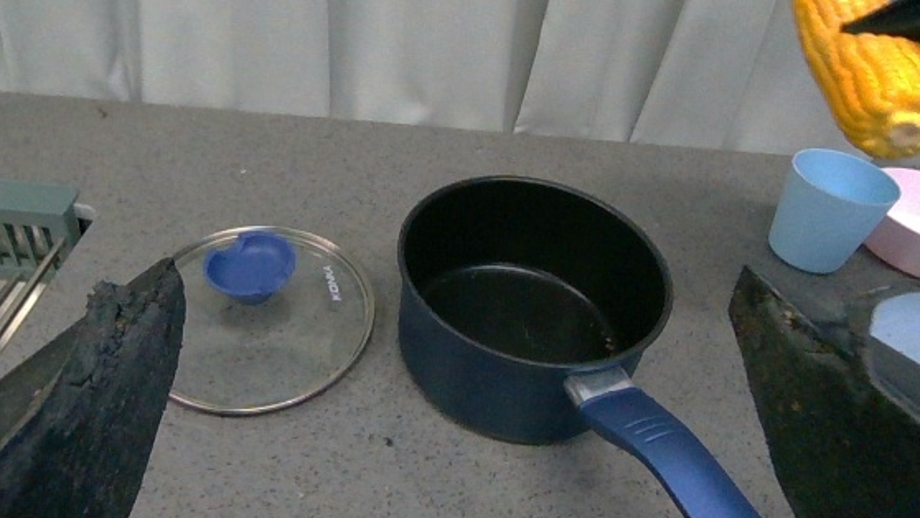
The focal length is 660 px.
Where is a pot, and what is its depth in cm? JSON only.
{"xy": [536, 297], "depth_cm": 50.1}
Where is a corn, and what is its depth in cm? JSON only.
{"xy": [866, 75], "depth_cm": 31.7}
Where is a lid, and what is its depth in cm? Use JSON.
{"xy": [281, 309], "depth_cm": 48.1}
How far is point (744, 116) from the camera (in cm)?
70.1
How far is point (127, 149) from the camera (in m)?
0.648
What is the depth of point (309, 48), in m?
0.673
